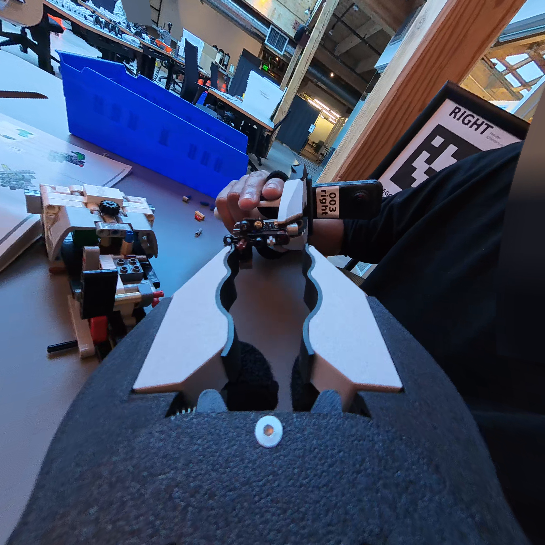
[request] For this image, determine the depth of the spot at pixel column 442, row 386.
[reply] 6.3 centimeters or so.
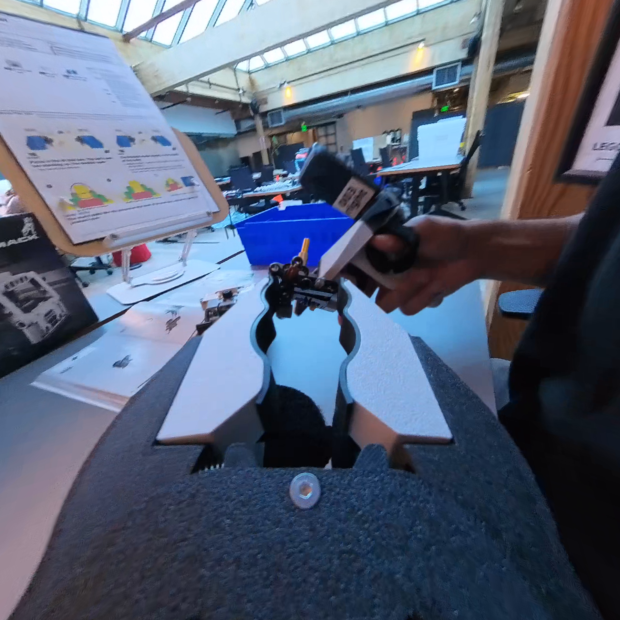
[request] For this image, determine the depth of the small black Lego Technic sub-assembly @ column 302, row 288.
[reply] 13.6 centimeters or so.
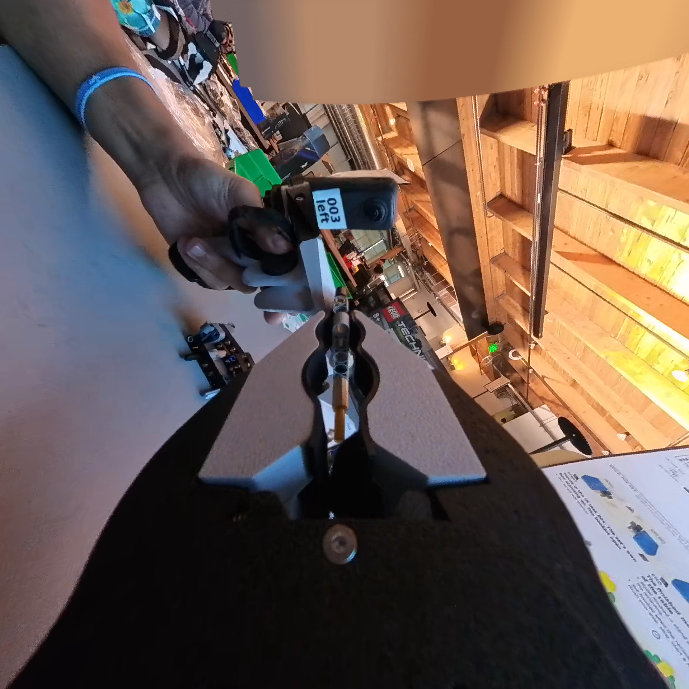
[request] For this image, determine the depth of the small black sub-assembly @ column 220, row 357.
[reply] 25.2 centimeters or so.
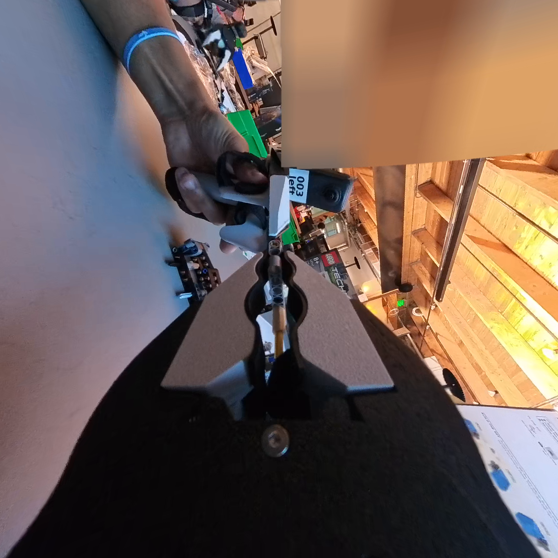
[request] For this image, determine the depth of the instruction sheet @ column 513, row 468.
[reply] 39.6 centimeters or so.
